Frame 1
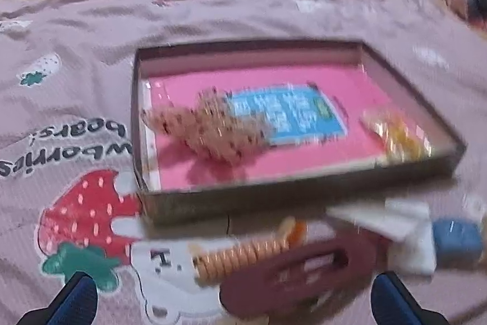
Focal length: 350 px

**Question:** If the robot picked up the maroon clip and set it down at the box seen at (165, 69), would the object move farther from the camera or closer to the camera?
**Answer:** farther

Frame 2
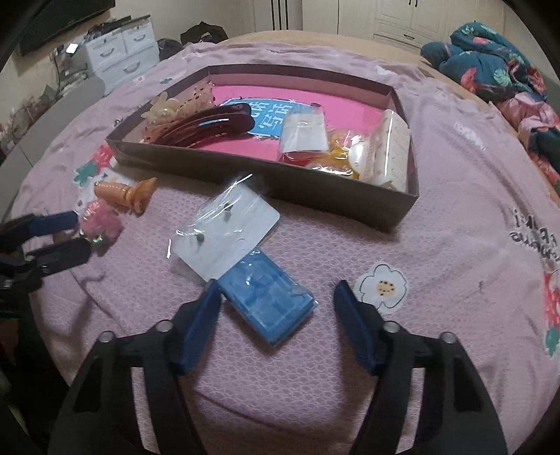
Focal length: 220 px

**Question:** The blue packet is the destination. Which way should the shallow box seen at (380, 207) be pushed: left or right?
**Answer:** left

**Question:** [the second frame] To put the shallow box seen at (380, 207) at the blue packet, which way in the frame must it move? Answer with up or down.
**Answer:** down

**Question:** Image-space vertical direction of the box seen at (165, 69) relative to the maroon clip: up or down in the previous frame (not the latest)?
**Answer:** up

